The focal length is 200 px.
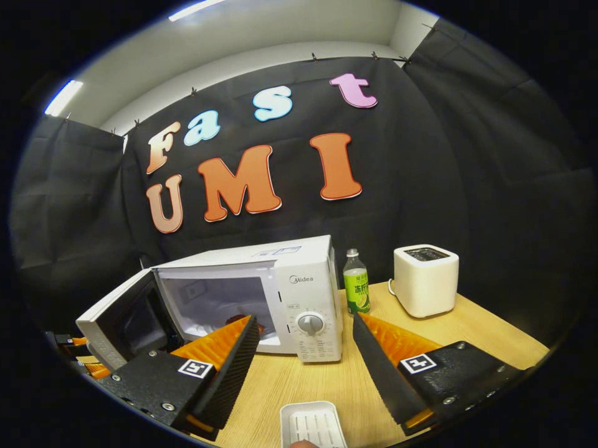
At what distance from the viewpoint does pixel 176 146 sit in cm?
82.8

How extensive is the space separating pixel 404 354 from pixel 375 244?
669 millimetres

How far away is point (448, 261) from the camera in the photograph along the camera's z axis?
1.064 ft

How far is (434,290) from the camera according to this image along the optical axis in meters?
0.334

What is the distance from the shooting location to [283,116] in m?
0.726

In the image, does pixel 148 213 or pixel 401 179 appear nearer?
pixel 401 179

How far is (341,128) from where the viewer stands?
69.5cm

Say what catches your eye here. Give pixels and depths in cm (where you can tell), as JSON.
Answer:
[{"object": "brown food", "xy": [235, 317]}, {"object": "empty white tray", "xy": [312, 429]}, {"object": "white microwave", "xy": [299, 280], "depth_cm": 27.4}, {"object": "white toaster", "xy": [425, 280], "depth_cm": 34.3}, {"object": "green bottle", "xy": [356, 290], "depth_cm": 45.8}]

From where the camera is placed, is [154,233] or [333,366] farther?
[154,233]

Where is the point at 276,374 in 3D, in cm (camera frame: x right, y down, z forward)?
(-4.5, 33.2, 27.5)

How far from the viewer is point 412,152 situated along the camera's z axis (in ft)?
2.126

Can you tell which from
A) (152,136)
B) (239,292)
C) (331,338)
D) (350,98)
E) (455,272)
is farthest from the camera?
(152,136)

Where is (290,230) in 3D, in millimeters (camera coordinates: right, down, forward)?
(-32, 28, 747)

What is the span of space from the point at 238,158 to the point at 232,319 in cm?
68.5

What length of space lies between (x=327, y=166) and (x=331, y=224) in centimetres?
25.1

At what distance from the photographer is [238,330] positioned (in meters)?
0.116

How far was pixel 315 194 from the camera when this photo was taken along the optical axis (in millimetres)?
724

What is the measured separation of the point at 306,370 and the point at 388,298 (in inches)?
14.58
